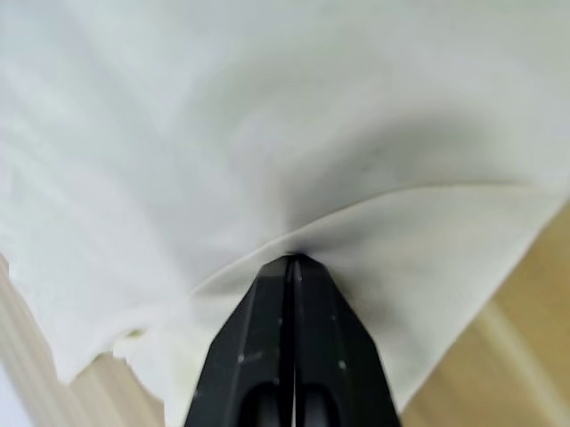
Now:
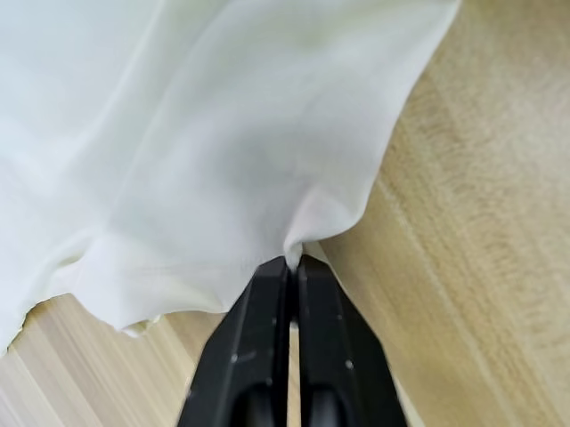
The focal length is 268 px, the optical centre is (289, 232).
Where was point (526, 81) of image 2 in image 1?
out of view
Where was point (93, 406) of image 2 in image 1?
out of view
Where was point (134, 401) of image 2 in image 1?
out of view
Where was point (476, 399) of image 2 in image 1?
out of view
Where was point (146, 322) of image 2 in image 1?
hidden
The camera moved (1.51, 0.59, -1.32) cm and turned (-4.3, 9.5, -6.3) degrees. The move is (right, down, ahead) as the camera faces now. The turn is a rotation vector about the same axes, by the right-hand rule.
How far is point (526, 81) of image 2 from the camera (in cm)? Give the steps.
Match in image 1: out of view, so can't triangulate
Depth ≈ 6.0 cm
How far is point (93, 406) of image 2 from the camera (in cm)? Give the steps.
Match in image 1: out of view, so can't triangulate
Depth ≈ 20.3 cm
